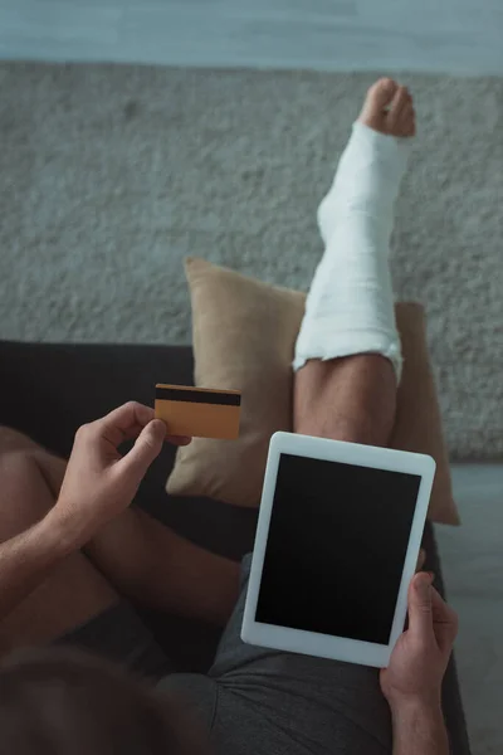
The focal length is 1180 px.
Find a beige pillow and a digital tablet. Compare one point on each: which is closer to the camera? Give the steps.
Beige pillow: at (267, 385), depth ≈ 155.4 cm
Digital tablet: at (335, 549), depth ≈ 135.4 cm
Compare the depths: 135.4 < 155.4
Closer to the camera: digital tablet
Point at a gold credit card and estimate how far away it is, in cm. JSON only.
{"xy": [199, 410], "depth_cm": 127.4}
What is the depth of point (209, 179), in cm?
208.5
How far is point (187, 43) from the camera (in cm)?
221.8
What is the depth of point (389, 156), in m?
1.770
